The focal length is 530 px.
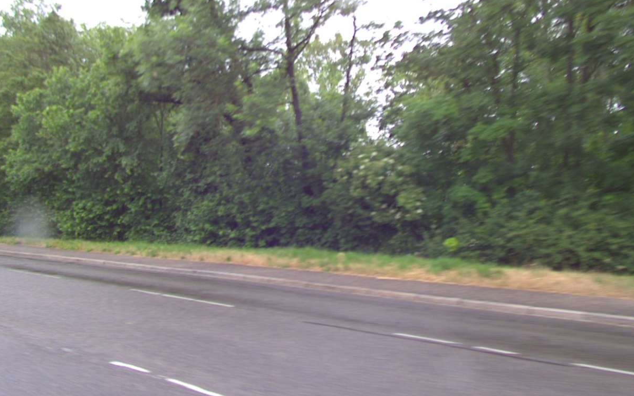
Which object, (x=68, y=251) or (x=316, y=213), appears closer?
(x=316, y=213)

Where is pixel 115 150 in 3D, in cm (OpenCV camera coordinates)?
(-866, -201, 2198)

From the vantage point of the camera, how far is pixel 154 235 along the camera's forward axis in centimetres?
2216

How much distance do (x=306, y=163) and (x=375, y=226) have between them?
3356 mm

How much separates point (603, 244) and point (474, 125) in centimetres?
470

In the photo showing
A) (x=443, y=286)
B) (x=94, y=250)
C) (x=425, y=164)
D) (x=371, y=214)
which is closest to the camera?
(x=443, y=286)

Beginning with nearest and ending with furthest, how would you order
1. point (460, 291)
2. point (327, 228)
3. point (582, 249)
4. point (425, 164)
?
point (460, 291)
point (582, 249)
point (425, 164)
point (327, 228)

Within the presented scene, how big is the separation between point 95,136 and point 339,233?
40.5 feet

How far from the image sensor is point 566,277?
1152 cm

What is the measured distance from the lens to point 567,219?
1307cm

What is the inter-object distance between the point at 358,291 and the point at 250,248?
8787mm

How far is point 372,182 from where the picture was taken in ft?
50.1

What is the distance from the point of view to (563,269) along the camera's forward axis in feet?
43.1

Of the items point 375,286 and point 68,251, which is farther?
point 68,251

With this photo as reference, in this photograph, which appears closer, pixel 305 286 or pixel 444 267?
pixel 305 286

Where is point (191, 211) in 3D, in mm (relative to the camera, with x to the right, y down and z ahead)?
(-5195, 527, 21329)

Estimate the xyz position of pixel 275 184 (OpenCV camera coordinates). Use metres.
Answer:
(-1.45, -0.45, 17.83)

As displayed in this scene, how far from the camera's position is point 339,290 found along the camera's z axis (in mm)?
11191

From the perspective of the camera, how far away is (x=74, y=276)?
13667 mm

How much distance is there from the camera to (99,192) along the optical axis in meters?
23.6

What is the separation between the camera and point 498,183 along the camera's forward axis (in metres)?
14.4

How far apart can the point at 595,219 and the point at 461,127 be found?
4.11m

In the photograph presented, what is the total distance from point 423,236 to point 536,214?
3091 millimetres
